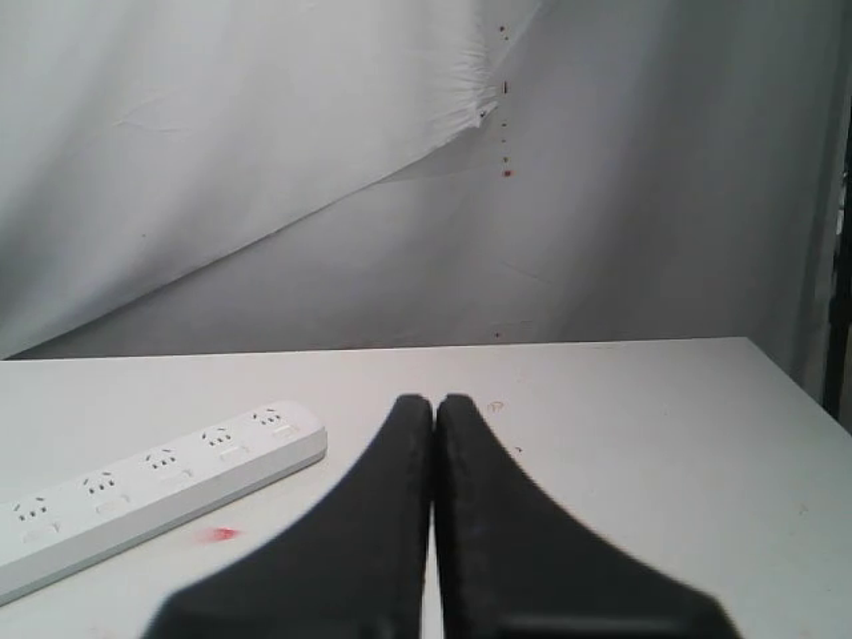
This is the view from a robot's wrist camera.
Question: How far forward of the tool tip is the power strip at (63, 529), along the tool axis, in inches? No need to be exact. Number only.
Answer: 9

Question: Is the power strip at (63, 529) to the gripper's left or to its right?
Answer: left

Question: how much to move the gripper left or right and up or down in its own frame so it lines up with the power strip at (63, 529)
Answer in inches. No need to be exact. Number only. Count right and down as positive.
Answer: (-9, 8)

